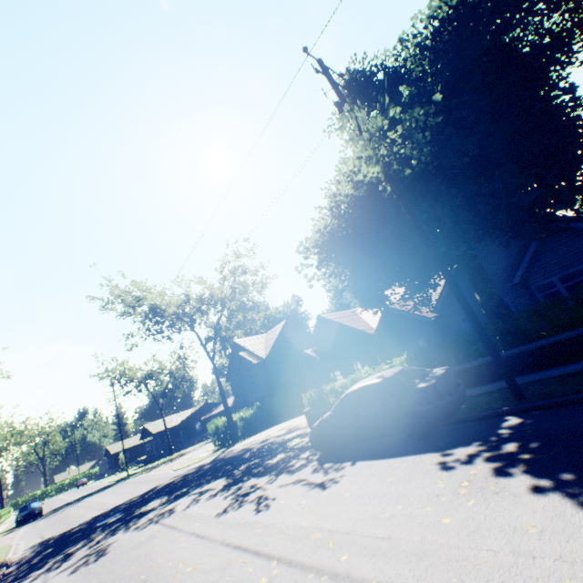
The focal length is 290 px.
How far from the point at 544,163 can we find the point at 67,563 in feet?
58.0

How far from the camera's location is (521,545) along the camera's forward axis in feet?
9.25

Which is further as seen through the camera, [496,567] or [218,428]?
[218,428]

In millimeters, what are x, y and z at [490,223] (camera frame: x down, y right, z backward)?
(-2123, 6225, -9117)

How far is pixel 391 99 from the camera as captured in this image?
11305 millimetres

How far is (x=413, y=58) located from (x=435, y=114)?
5.53 meters

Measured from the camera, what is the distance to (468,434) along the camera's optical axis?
6141mm

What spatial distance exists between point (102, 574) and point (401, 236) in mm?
12130

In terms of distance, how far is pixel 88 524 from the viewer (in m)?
13.8

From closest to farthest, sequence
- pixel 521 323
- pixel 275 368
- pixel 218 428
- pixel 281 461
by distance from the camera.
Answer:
pixel 521 323 → pixel 281 461 → pixel 218 428 → pixel 275 368

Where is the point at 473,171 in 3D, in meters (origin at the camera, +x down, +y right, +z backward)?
(-4.15, 6.30, -10.11)

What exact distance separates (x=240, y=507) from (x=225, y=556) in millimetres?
2395

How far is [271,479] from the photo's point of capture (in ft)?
28.9

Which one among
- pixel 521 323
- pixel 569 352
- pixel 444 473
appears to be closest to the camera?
pixel 444 473

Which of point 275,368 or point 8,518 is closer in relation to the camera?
point 275,368

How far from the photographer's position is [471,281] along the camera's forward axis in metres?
12.1

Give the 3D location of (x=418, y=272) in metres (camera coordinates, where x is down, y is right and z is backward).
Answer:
(-0.78, 5.28, -12.11)

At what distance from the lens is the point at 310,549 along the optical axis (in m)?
4.18

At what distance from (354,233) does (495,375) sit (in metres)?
6.70

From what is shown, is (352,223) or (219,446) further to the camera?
(219,446)

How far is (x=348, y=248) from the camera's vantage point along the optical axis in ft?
40.0

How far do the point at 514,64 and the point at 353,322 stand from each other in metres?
20.7

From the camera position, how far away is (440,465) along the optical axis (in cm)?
524
